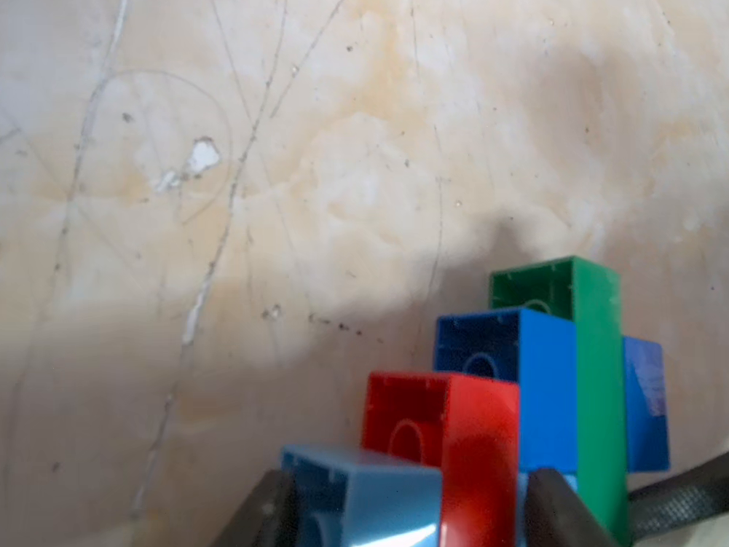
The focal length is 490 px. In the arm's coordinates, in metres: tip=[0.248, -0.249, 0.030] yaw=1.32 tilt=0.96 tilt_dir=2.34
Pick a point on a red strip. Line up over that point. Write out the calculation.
Red strip: pixel (467, 468)
Where the gripper would land: (410, 496)
Offset right in the picture ~ 0.005 m
Offset up in the picture ~ 0.005 m
Picture right, in the arm's axes = (cos(yaw), sin(yaw)) = (cos(1.32), sin(1.32)) = (0.248, 0.969)
Picture up, in the arm's axes = (-sin(yaw), cos(yaw)) = (-0.969, 0.248)
Move = offset right * picture right + offset up * picture up = 0.005 * (0.248, 0.969) + 0.005 * (-0.969, 0.248) = (-0.004, 0.006) m
New position = tip + move = (0.248, -0.249) + (-0.004, 0.006) = (0.244, -0.243) m
Length of the move = sqrt((-0.004)**2 + 0.006**2) = 0.007 m
Lined up already (within 0.02 m)? 0.007 < 0.02, so yes
